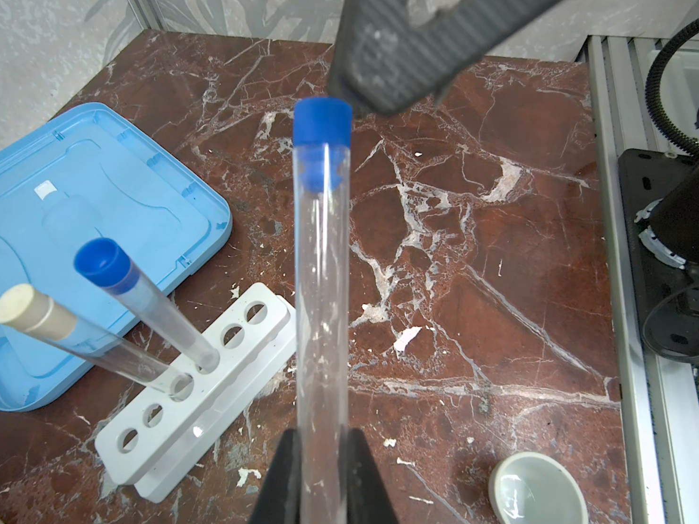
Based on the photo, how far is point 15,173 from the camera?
37.4cm

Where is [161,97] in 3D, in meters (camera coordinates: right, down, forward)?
(-0.275, -0.224, 0.449)

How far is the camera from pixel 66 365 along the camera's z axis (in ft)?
0.845

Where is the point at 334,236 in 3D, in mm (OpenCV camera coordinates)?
(-4, -6, 82)

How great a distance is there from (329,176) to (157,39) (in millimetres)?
656

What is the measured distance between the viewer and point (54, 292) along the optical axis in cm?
29.0

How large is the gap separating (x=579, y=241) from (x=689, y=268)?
2.86 inches

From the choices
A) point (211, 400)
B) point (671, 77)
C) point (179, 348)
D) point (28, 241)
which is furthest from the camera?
point (671, 77)

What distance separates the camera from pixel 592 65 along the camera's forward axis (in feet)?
1.410

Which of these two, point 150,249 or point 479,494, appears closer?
point 479,494

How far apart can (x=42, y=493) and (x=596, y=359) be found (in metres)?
0.421

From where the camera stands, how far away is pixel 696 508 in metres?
0.208

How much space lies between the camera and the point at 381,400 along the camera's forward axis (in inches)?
9.50

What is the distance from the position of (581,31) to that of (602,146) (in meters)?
0.206

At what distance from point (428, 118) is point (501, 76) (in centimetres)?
12.3

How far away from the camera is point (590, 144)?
1.192ft

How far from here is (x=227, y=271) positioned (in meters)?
0.301

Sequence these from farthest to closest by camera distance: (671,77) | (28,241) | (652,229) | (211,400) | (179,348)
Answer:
1. (671,77)
2. (28,241)
3. (652,229)
4. (211,400)
5. (179,348)

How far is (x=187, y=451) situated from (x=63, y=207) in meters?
0.308

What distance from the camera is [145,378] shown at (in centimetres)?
17.0

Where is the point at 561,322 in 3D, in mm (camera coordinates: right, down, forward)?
(169, 46, 267)

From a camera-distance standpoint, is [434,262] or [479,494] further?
[434,262]

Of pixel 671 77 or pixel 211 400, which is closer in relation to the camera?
pixel 211 400
